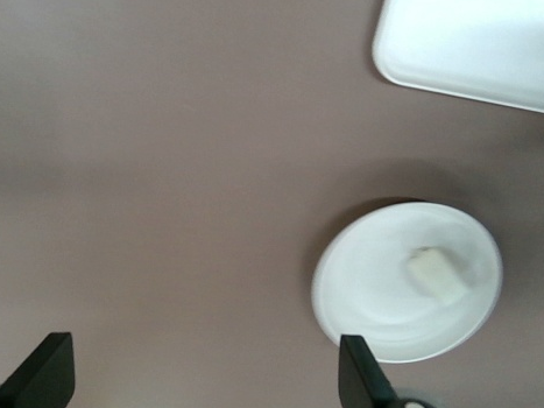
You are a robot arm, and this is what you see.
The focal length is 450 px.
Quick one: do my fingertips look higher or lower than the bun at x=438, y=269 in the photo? lower
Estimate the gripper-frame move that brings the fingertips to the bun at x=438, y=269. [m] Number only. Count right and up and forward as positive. 0.237, -0.056, 0.333
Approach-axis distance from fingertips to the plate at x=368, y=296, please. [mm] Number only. 346
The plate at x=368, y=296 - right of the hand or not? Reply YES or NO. YES
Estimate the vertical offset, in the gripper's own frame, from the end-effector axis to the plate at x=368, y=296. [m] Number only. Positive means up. -0.090
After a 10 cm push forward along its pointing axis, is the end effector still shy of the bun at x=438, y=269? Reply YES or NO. YES
